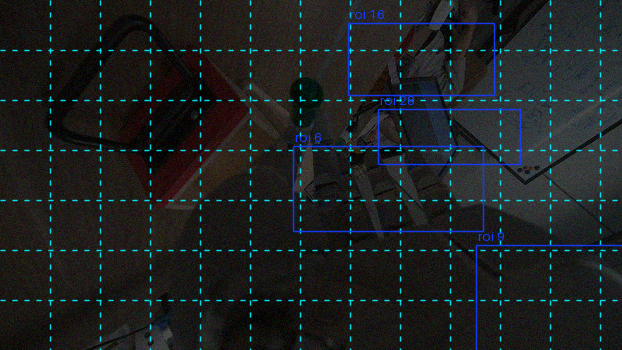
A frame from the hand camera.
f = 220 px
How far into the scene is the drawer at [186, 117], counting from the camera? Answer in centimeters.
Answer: ~18.5 centimeters
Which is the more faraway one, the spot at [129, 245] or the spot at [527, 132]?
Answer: The spot at [527, 132]
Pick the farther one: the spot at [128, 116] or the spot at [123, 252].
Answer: The spot at [123, 252]
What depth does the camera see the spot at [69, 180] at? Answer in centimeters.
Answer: ~21.1 centimeters
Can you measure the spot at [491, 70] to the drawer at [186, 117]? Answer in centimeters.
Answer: ~207.5 centimeters
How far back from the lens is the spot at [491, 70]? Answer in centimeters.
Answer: ~154.8 centimeters
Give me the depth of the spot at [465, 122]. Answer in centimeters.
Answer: ~171.6 centimeters
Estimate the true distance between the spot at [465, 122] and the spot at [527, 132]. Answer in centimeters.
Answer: ~37.8 centimeters
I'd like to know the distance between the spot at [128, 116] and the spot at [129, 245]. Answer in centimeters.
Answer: ~23.5 centimeters
